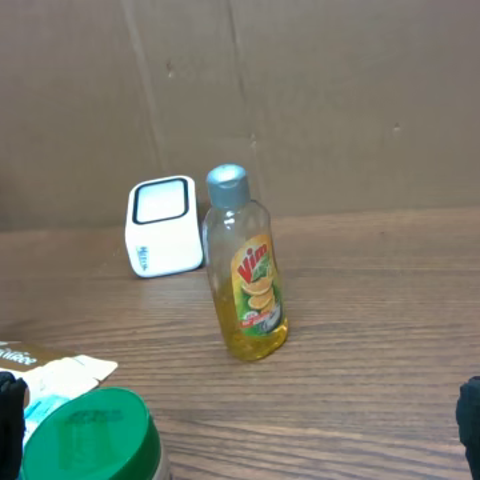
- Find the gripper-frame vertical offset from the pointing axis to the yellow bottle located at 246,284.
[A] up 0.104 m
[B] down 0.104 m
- B
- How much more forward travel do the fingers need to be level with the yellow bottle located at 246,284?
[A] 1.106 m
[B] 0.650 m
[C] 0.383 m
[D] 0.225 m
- D
